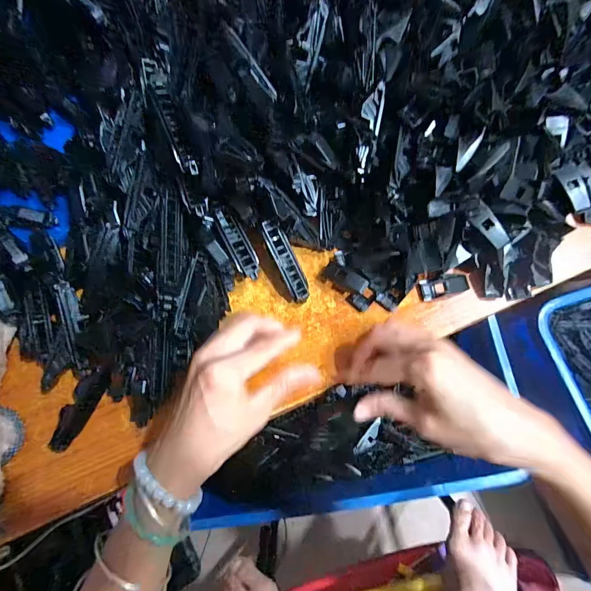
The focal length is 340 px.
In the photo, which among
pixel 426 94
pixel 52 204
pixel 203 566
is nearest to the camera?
pixel 426 94

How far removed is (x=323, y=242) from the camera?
1.011 feet

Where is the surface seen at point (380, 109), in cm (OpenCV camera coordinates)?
(7.3, -15.9, 28.6)

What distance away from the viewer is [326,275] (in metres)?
0.313

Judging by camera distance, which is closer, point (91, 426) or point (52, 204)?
point (91, 426)

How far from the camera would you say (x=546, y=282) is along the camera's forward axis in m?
0.292

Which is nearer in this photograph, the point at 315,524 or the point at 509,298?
the point at 509,298

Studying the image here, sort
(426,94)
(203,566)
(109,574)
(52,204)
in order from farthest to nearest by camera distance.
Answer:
(203,566) > (52,204) > (426,94) > (109,574)

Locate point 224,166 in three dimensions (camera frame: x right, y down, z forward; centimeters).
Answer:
(-5.7, -10.5, 27.3)

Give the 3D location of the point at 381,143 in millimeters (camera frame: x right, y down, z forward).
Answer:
(73, -130, 285)

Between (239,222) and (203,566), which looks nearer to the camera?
(239,222)

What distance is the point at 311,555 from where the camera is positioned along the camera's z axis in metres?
0.774

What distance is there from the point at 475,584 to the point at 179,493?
1.268ft

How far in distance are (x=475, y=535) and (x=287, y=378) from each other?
0.385 metres

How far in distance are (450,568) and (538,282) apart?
1.228ft

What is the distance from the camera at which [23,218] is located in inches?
12.52

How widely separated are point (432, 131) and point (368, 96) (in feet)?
0.206

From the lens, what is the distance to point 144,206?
0.286 meters

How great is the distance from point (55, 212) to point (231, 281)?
192 mm

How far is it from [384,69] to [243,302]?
0.237m

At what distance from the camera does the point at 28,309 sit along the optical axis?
0.303 meters

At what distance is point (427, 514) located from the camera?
2.494 ft

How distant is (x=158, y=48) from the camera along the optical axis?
0.962ft
